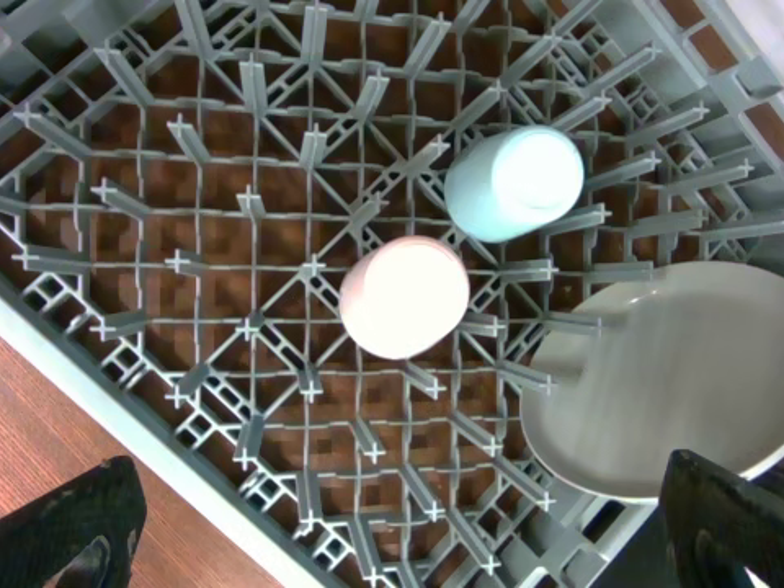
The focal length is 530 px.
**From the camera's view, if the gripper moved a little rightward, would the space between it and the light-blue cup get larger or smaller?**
Smaller.

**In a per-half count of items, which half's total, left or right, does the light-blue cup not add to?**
Left.

